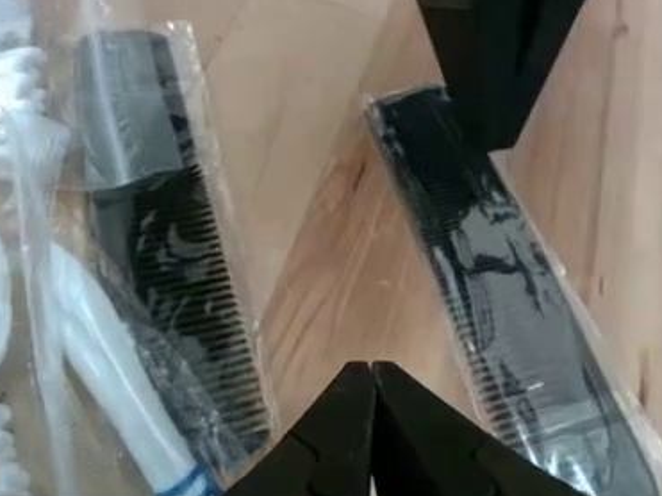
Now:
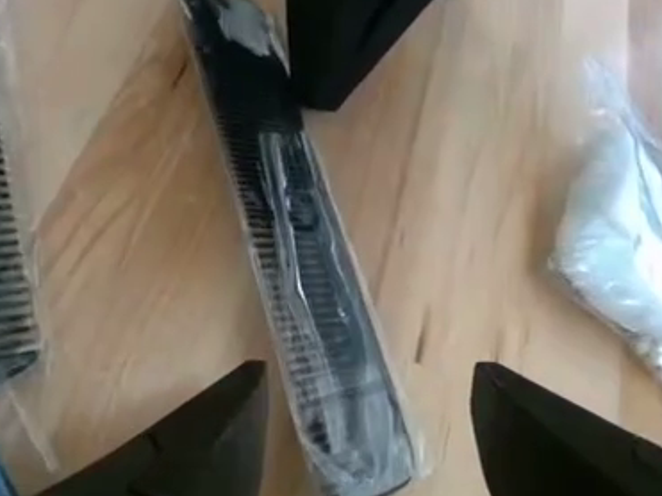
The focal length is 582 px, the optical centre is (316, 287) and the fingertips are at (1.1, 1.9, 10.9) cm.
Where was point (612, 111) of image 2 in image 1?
out of view
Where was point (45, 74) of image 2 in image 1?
[253, 201]
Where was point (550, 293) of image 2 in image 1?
out of view
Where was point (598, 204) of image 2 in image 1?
out of view
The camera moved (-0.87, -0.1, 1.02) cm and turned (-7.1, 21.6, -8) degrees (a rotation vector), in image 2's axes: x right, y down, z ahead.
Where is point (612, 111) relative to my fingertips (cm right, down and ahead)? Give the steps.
Same point in image 1: out of view, so can't triangulate
Depth: about 24.0 cm
Right of the camera = (x - centre x) * depth / focal length = (612 - 316) * 24.0 / 582 = 12.2 cm
Down from the camera = (y - centre y) * depth / focal length = (111 - 287) * 24.0 / 582 = -7.3 cm
Offset = (right, down, depth) - fingertips = (12.2, -7.3, 24.0) - (1.1, 1.9, 10.9) = (11.1, -9.2, 13.1) cm
Would closing now pinch that exact spot? no
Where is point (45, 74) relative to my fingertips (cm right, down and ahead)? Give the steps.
Same point in image 1: (253, 201)
Lens distortion: small, but the shift is too small to rely on once the turn is undone
Depth: about 12.0 cm
Right of the camera = (x - centre x) * depth / focal length = (45 - 316) * 12.0 / 582 = -5.6 cm
Down from the camera = (y - centre y) * depth / focal length = (74 - 287) * 12.0 / 582 = -4.4 cm
Offset = (right, down, depth) - fingertips = (-5.6, -4.4, 12.0) - (1.1, 1.9, 10.9) = (-6.7, -6.3, 1.1) cm
Would closing now pinch that exact spot? no
